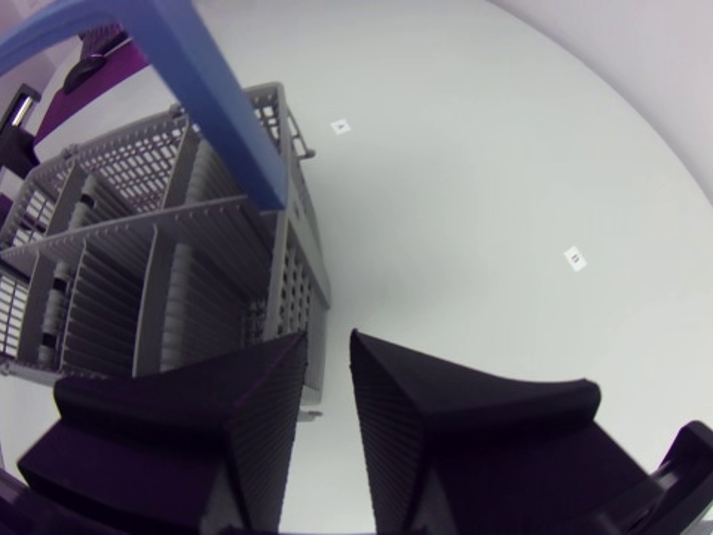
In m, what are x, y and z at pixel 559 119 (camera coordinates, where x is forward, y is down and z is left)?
(0.283, -0.150, -0.216)

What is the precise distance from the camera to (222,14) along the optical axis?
0.483 metres

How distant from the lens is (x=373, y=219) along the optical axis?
0.251m

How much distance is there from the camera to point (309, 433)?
19.2cm

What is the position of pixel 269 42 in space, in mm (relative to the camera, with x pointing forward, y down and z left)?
(392, -320, 119)

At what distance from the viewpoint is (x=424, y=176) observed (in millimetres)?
264

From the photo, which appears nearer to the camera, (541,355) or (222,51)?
(541,355)

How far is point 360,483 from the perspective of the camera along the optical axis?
0.176 m

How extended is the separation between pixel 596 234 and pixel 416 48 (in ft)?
0.978

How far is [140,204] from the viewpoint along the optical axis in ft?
0.788

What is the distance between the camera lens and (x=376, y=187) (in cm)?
26.3

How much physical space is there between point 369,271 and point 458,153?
0.436ft

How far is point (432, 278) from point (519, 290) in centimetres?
6.3

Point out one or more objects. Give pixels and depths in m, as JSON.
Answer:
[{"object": "basket", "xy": [140, 253], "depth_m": 0.175}]

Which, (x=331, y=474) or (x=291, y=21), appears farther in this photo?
(x=291, y=21)

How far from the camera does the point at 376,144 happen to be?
0.283 meters

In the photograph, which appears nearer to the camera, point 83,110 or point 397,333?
point 397,333

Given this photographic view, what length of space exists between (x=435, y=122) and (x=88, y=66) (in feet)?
2.404
